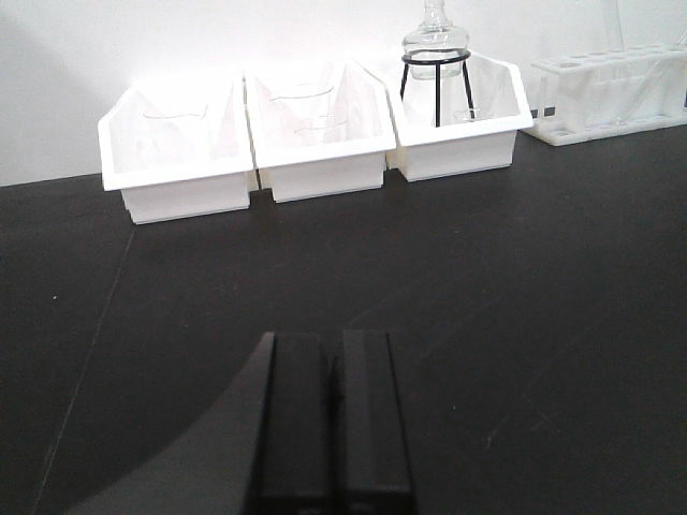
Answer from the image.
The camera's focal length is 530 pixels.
Question: Does the camera see the spot at pixel x=456, y=113 at a greater distance than the spot at pixel x=38, y=369?
Answer: Yes

Question: From where the camera is, is the spot at pixel x=94, y=479 the more distant one compared to the spot at pixel x=677, y=122?
Answer: No

Question: Under 130 cm from the camera, the spot at pixel x=444, y=97?
Answer: Yes

Question: What distance is the spot at pixel x=403, y=296 from the camera at? Reply in plain English.
Answer: Depth: 42.2 cm.

Question: How far from the spot at pixel x=94, y=479 is the spot at pixel x=677, y=122? Reply in plain English.
Answer: That's roughly 78.1 cm.

Question: What is the distance between the camera and the spot at pixel x=84, y=129? Reply in plain English.
Answer: Around 73.4 cm.

